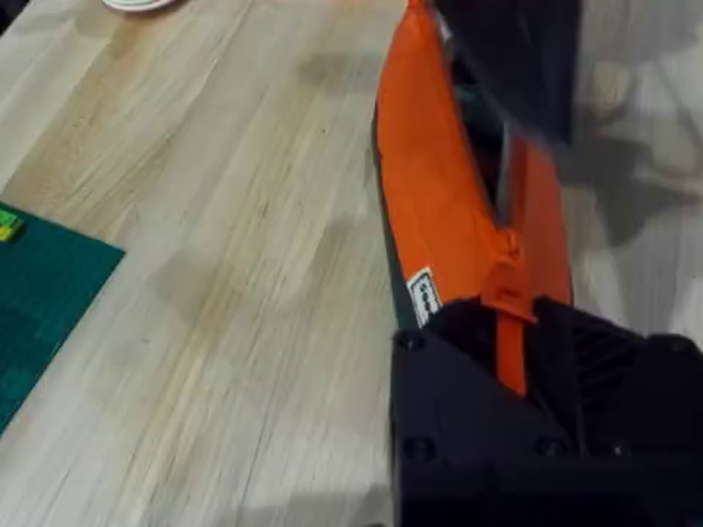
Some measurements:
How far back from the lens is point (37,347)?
0.304 m
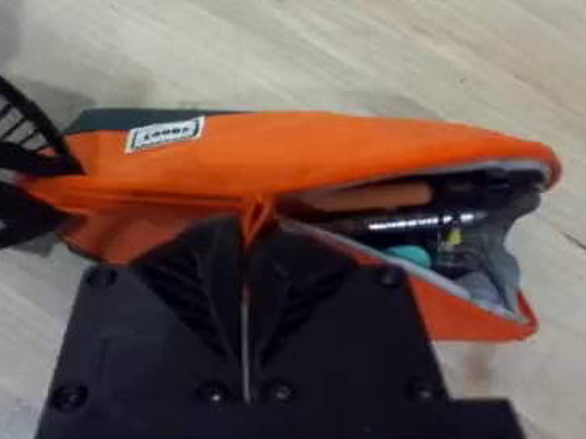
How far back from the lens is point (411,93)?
0.314 m
